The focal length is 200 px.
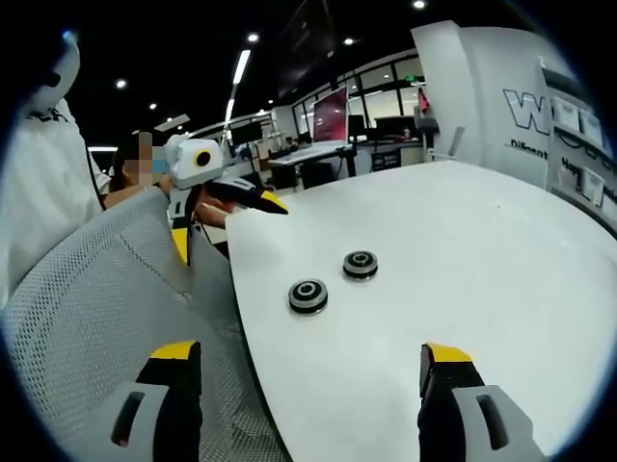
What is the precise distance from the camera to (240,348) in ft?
0.692

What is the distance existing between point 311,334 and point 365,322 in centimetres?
5.3

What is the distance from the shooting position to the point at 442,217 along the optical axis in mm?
325

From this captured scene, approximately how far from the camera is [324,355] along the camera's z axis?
0.525 ft

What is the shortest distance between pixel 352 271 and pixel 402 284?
0.201ft

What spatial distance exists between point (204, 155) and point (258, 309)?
0.722ft

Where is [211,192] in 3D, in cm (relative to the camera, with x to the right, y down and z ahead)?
(-15.7, -7.8, 28.9)

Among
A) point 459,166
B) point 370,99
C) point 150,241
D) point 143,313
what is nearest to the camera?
point 143,313

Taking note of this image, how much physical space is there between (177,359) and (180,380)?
0.016 metres

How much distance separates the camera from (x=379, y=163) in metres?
1.806

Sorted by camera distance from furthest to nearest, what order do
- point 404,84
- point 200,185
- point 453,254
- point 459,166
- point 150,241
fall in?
point 404,84 → point 459,166 → point 200,185 → point 453,254 → point 150,241

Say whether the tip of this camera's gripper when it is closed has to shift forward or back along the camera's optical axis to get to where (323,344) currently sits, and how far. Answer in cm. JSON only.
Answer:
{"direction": "forward", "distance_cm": 4.5}

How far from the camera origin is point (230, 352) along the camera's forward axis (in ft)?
0.636

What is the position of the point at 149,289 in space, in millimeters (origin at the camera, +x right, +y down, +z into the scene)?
(-162, 47, 154)

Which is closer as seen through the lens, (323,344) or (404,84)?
(323,344)

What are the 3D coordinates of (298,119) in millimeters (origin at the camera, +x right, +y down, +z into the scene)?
(-325, -3058, 4429)

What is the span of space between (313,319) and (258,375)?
8.1 centimetres

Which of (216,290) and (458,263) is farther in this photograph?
(216,290)

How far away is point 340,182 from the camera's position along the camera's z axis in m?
0.632

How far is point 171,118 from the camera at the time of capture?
281.4 cm

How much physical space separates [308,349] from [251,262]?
0.187m

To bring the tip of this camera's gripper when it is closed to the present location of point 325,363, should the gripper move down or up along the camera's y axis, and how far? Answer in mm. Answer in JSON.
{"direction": "down", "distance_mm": 42}

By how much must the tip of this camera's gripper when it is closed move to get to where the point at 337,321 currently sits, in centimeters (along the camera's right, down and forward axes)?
(2.2, 1.7, 6.4)

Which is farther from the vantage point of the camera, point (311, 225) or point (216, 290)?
point (311, 225)

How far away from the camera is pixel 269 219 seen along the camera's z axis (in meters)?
0.460

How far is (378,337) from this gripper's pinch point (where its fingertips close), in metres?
0.073

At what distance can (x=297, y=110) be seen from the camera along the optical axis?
14.309ft
